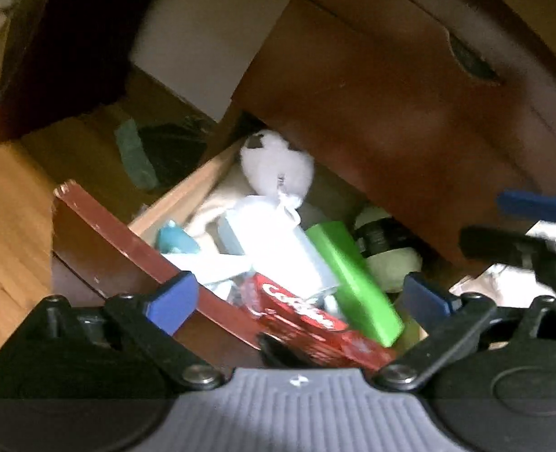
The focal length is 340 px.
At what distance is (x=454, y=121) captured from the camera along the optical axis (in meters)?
0.259

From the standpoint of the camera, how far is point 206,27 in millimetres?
787

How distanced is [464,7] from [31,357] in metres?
0.331

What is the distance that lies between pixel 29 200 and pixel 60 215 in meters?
0.591

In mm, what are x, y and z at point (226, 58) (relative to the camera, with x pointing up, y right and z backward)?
(445, -144, -824)

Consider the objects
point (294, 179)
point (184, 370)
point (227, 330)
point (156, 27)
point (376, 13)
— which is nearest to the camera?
point (184, 370)

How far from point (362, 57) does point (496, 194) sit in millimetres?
181

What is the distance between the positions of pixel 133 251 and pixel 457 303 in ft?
0.483

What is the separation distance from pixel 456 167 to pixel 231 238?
221mm

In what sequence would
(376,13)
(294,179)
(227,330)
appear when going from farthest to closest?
(294,179) → (376,13) → (227,330)

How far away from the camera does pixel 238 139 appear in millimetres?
379

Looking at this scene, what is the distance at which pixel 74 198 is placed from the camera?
0.157 meters

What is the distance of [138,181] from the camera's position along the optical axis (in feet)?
2.546

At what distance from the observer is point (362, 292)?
36.5 centimetres

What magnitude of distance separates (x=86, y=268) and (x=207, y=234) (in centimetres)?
16.9

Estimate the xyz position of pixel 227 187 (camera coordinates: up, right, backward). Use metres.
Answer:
(0.043, -0.057, -0.383)

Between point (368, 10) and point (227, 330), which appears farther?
point (368, 10)

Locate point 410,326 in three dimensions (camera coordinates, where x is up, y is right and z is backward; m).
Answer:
(-0.124, 0.156, -0.371)

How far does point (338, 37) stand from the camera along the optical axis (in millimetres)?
256

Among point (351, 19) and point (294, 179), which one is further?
point (294, 179)

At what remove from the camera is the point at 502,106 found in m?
0.236

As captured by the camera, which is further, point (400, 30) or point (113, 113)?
point (113, 113)

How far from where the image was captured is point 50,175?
0.649 metres
